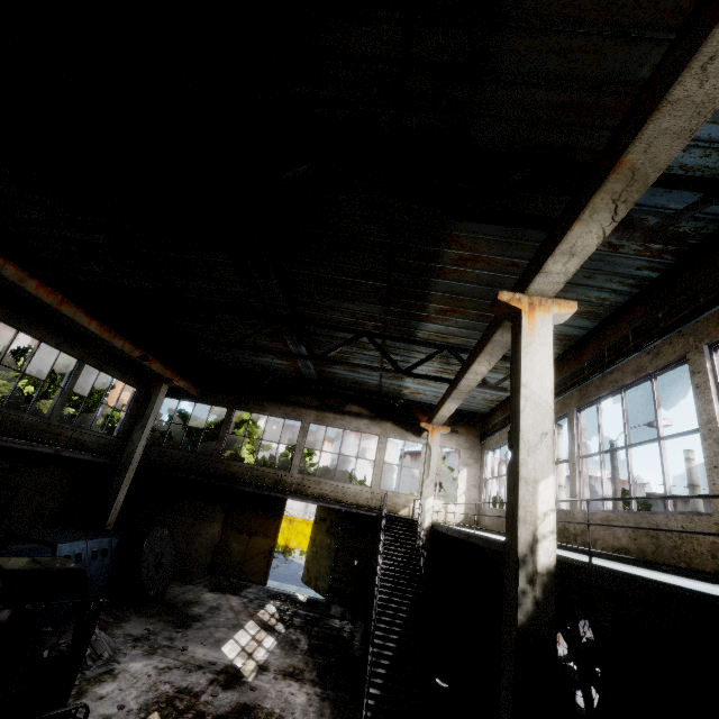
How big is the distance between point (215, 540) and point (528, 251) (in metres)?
17.5

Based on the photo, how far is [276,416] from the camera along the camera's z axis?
19.0 meters

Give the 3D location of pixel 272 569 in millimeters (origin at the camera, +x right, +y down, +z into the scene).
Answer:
(-5317, 12795, 21953)

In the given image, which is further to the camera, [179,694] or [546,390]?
[179,694]

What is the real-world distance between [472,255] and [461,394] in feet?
15.2

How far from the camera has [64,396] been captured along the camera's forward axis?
14.7 m

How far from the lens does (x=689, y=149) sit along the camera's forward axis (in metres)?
5.02

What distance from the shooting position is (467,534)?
9281mm

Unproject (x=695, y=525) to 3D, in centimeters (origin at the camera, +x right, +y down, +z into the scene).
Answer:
(518, 255, 554)

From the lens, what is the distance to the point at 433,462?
1455 centimetres

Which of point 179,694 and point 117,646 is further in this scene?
point 117,646

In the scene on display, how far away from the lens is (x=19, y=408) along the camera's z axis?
685 inches

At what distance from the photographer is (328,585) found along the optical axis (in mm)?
16250

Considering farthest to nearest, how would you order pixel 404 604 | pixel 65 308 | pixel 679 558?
1. pixel 404 604
2. pixel 65 308
3. pixel 679 558

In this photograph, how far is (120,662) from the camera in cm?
801

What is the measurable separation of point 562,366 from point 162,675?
12654 millimetres

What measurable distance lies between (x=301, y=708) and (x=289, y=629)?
454 cm

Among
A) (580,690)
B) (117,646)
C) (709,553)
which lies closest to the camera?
(709,553)

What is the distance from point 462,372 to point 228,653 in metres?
9.65

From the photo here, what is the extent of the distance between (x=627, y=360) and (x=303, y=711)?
33.2 ft

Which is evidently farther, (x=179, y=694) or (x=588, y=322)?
(x=588, y=322)

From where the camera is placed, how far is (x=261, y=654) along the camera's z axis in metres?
9.70

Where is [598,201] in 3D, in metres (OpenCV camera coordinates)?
(2.70, -1.79, 4.07)
